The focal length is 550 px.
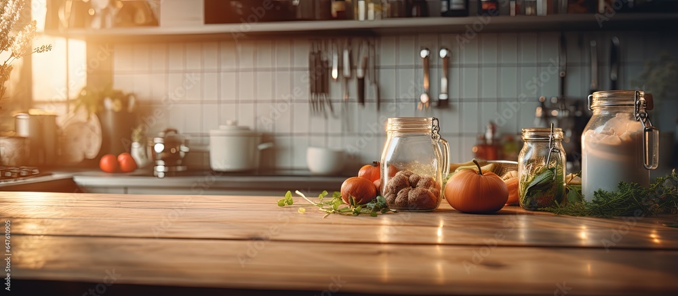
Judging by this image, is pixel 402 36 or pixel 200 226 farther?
pixel 402 36

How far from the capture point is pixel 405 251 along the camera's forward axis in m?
0.66

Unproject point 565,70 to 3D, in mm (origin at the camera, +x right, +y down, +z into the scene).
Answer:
(1100, -376, 2682)

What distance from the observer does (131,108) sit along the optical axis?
2.90 metres

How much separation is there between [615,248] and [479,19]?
1961mm

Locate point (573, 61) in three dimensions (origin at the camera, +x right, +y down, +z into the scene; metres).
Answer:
(1.14, -0.42, 2.68)

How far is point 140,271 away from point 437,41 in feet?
7.83

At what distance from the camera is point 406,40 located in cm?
280

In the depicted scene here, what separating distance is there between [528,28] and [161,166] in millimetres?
1842

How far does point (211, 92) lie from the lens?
295 centimetres

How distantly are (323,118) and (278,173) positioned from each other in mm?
451

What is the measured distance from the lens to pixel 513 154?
8.61 ft

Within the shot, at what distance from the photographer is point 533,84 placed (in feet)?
8.90

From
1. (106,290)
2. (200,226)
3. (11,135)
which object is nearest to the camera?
(106,290)

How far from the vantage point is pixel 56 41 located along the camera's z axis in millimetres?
2908

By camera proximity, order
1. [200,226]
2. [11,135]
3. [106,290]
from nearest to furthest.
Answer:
[106,290] → [200,226] → [11,135]

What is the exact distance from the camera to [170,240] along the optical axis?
2.37 feet

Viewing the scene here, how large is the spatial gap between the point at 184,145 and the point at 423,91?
4.04 feet

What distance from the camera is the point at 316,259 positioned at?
624 mm

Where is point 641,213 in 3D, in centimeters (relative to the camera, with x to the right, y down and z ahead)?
(51, 11, 92)

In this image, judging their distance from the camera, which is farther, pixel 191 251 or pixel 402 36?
pixel 402 36

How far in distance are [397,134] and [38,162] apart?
2.35 m

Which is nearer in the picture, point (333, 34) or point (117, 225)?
point (117, 225)
